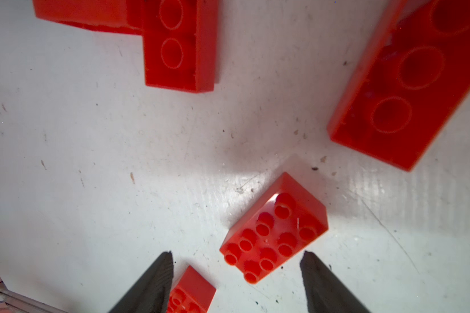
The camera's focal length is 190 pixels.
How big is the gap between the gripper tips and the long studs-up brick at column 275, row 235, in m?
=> around 0.027m
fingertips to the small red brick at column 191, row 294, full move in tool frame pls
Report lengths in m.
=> left by 0.040m / down by 0.079m / forward by 0.030m
